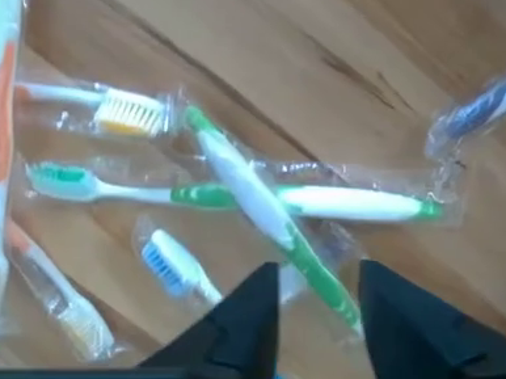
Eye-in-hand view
From the fingertips, how far forward (along the gripper axis) is the green-and-white toothbrush near x=277, y=223? No need to be exact. Reply in plain English.

I'd say 7 cm.

With respect to the gripper, is the green-and-white toothbrush near x=277, y=223 located on the left or on the right? Reply in plain English.

I'd say left.

